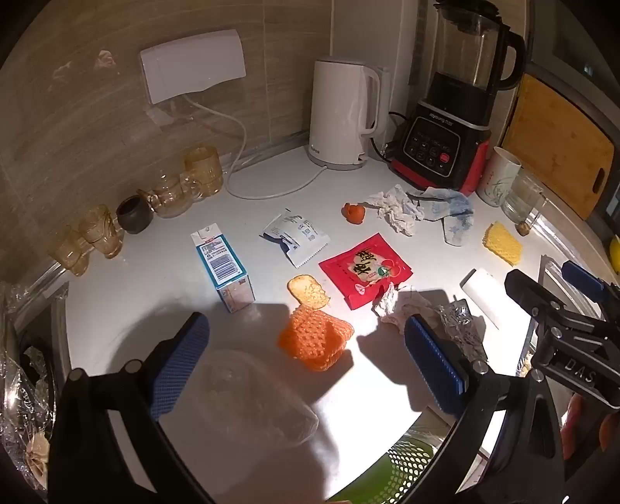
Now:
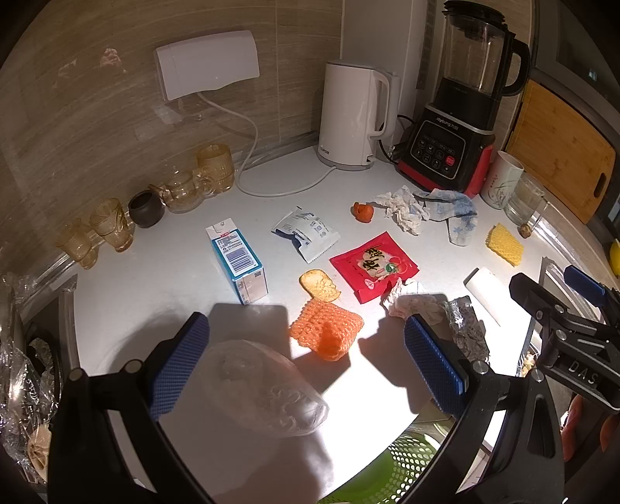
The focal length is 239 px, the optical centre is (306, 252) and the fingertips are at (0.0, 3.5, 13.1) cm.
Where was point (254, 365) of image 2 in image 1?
[240, 375]
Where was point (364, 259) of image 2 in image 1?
[354, 262]
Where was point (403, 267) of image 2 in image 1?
[396, 270]
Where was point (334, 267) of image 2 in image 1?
[323, 272]
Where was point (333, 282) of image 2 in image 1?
[322, 288]
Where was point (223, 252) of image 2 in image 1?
[207, 259]
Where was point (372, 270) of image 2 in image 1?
[364, 274]
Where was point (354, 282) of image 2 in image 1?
[344, 287]
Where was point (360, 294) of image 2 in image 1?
[350, 300]
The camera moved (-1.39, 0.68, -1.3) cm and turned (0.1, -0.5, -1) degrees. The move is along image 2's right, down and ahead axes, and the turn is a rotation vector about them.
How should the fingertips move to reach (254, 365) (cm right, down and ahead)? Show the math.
In image 1: (240, 375)
Lens distortion: too large to triangulate
Depth by eye ≈ 25.9 cm
Right of the camera ≈ -6.3 cm
Down from the camera ≈ 13.4 cm
Offset = (right, down, depth) - fingertips = (-6.3, 13.4, 25.9) - (0.0, 3.5, 13.1) = (-6.3, 9.9, 12.8) cm
Between the fingers? no
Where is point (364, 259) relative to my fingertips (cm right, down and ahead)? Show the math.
In image 1: (354, 262)
Lens distortion: small
Without the rotation = (354, 262) rotated by (-0.1, 0.5, 1) degrees = (356, 263)
Parallax in x = 356 - 364 = -8 px, too small to triangulate
Depth by eye ≈ 35.8 cm
Right of the camera = (x - centre x) · depth / focal length = (364 - 306) · 35.8 / 239 = 8.7 cm
Down from the camera = (y - centre y) · depth / focal length = (259 - 252) · 35.8 / 239 = 1.0 cm
Offset = (right, down, depth) - fingertips = (8.7, 1.0, 35.8) - (0.0, 3.5, 13.1) = (8.7, -2.5, 22.7) cm
Between the fingers? no
